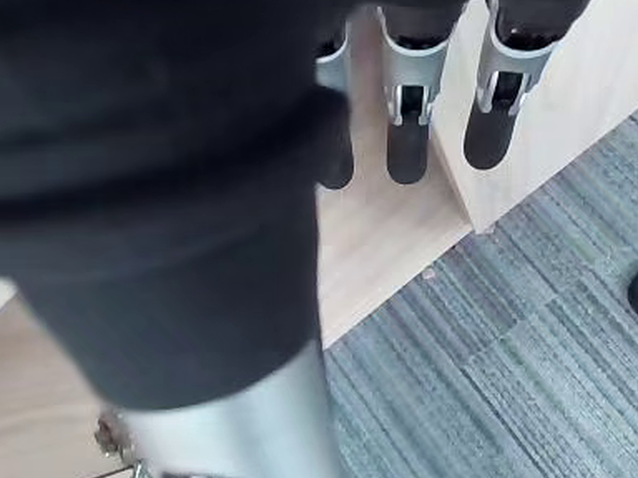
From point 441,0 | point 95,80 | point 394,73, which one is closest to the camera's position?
point 95,80

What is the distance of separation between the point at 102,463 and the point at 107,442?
0.025m

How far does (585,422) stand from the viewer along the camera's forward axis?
1.610 feet

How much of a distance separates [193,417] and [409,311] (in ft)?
1.766

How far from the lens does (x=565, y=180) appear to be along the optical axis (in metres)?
0.550

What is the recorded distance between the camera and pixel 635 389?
0.481 meters

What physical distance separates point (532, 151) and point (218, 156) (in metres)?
0.437

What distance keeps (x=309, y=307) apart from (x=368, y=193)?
0.490 m

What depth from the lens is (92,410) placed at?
0.484 meters

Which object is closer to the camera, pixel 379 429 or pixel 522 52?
pixel 522 52

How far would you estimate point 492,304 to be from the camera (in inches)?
21.58

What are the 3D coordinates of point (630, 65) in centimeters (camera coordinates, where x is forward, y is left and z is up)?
(39.5, -24.5, 13.6)

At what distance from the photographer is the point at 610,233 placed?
52.1 cm

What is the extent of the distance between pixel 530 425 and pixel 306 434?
52.4cm

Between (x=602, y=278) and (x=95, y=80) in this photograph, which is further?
(x=602, y=278)

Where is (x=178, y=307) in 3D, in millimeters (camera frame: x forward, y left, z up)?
(56, 16, -8)

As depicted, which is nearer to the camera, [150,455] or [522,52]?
[150,455]

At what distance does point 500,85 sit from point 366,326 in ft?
1.556

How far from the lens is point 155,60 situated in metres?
0.045

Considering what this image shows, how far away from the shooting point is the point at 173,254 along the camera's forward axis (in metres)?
0.053

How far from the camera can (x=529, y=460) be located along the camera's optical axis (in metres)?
0.502

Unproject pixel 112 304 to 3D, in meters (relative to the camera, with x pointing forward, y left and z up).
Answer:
(0.053, 0.021, -0.007)

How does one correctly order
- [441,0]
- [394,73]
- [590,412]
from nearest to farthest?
[441,0]
[394,73]
[590,412]
